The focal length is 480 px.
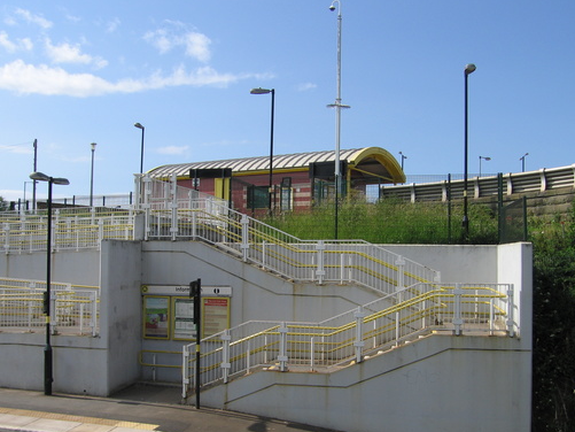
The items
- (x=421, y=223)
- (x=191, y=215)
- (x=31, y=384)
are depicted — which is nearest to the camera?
(x=31, y=384)

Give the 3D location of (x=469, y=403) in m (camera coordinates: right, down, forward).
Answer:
(3.71, 3.82, 9.61)

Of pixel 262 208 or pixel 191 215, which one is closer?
pixel 191 215

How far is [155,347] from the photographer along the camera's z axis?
41.7 ft

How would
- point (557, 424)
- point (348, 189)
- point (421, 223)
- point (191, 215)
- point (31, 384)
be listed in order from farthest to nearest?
point (348, 189)
point (421, 223)
point (191, 215)
point (31, 384)
point (557, 424)

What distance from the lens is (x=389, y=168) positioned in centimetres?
2660

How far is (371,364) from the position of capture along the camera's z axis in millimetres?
10014

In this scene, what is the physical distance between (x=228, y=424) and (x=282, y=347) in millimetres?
1911

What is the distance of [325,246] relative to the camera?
40.7 ft

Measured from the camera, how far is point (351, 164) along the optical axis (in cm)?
2276

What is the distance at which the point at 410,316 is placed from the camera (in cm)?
1057

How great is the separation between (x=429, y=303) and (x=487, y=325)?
5.12 ft

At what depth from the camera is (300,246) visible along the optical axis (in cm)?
1266

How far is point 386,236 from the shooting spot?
15.7 m

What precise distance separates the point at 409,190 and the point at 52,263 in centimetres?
1547

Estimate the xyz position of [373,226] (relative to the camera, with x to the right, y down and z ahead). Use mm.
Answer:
(2862, 369, 16009)

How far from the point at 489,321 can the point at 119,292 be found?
28.2 ft

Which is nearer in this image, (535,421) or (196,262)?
(535,421)

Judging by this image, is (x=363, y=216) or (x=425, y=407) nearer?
(x=425, y=407)

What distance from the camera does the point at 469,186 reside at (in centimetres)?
2161

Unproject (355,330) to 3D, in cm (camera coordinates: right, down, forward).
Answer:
(159, 268, 1121)

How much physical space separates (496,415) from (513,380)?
774 millimetres

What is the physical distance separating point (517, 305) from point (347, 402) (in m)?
4.05
